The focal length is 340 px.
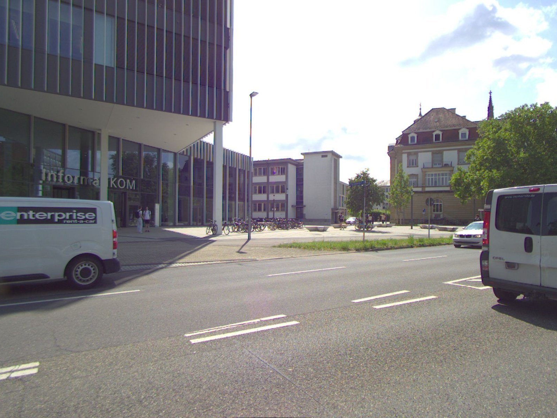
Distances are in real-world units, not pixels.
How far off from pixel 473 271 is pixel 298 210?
2435 inches

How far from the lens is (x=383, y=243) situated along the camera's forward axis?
17.8 meters

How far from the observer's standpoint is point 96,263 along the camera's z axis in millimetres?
7264

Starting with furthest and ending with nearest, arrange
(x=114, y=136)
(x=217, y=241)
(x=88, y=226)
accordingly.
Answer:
(x=114, y=136)
(x=217, y=241)
(x=88, y=226)

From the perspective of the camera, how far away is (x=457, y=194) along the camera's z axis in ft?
169

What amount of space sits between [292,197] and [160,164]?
32918mm

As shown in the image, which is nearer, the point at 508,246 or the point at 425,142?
the point at 508,246

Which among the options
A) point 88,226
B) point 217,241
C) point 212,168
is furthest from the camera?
point 212,168

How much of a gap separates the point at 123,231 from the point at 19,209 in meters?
1.94

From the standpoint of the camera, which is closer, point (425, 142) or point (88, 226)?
point (88, 226)

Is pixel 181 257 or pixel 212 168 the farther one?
pixel 212 168

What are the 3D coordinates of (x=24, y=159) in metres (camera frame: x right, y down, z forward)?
(-17.90, -3.37, 23.93)

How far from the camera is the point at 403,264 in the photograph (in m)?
9.99

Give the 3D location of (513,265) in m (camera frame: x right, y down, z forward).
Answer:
(3.57, 0.83, 5.26)

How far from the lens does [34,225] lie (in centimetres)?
671

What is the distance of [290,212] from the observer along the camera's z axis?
6349 centimetres

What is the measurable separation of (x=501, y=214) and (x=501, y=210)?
0.09 m

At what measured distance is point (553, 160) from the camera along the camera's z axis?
41742 millimetres

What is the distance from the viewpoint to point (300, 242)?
56.0 ft

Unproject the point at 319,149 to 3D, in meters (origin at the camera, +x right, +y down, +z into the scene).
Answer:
(7.53, -10.39, 62.99)

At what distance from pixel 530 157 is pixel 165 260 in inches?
1820

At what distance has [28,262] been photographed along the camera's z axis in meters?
6.58

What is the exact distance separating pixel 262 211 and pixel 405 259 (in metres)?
52.6
